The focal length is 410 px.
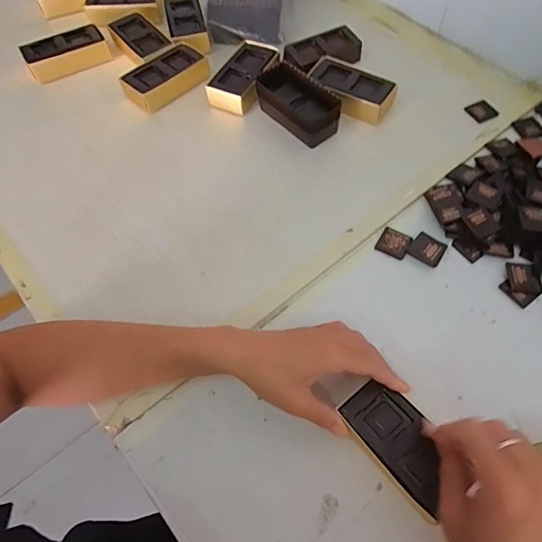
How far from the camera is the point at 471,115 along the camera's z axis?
0.563 m

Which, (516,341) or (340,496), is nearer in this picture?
(340,496)

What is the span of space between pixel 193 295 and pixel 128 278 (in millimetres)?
81

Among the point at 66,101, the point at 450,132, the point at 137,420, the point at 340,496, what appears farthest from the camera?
the point at 66,101

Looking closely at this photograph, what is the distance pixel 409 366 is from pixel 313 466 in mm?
135

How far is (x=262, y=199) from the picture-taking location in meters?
0.523

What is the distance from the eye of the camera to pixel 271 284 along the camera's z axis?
44.8 centimetres

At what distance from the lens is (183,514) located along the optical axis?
13.58 inches

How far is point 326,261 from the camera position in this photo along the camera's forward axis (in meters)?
0.460

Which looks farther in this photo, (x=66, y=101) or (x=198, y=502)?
(x=66, y=101)

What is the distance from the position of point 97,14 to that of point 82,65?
0.384 ft

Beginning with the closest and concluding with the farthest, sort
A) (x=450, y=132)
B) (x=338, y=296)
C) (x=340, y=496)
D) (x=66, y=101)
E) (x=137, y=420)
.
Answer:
(x=340, y=496), (x=137, y=420), (x=338, y=296), (x=450, y=132), (x=66, y=101)

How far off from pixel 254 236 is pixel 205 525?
0.972 feet

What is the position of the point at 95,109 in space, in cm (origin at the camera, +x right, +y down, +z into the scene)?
(-24.2, -22.4, 60.1)

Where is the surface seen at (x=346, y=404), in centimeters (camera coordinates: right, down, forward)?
(6.6, 11.7, 35.1)

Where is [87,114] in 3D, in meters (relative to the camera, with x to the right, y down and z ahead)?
(-0.250, -0.214, 0.595)

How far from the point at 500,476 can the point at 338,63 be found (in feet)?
1.776

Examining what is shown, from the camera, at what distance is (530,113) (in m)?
0.559

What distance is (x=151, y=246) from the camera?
49.2cm

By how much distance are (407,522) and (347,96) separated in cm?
49.2

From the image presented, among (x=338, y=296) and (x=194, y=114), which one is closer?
(x=338, y=296)

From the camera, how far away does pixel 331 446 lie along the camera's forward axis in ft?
1.189

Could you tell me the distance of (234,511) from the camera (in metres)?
0.343
